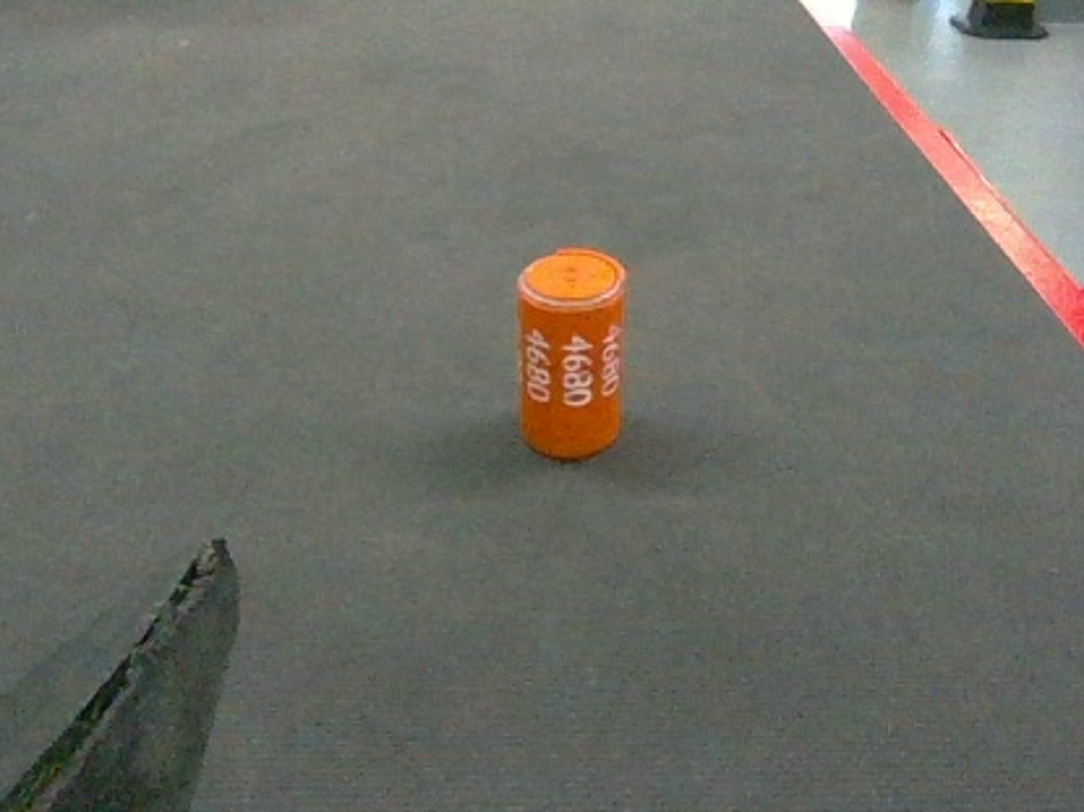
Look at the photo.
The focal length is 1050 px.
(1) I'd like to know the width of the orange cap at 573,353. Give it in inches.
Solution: 1.7
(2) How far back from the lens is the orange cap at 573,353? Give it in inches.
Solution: 16.9
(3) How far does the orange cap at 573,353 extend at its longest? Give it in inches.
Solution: 3.6
